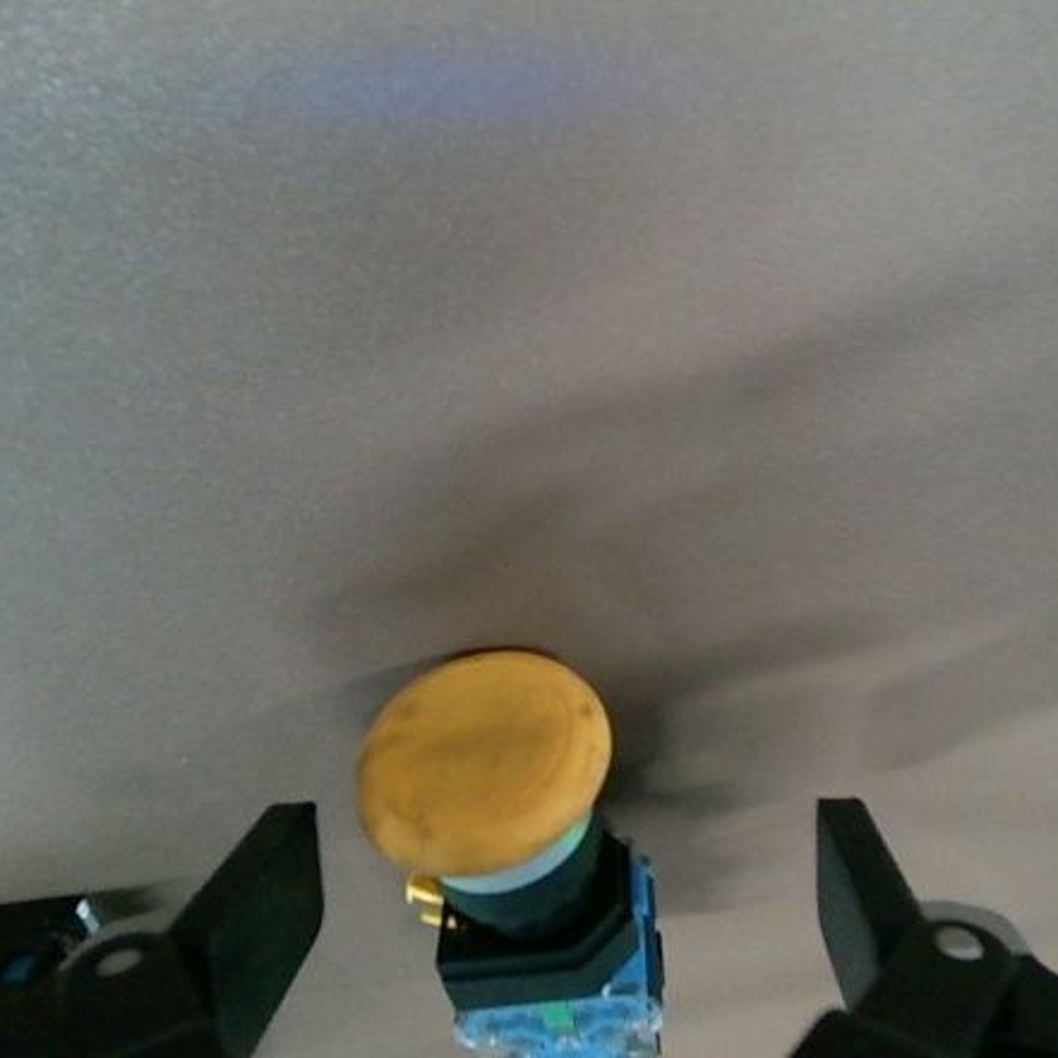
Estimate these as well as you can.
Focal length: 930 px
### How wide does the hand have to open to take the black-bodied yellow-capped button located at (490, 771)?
around 3.7 centimetres

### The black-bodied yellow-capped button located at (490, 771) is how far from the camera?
around 13.3 centimetres

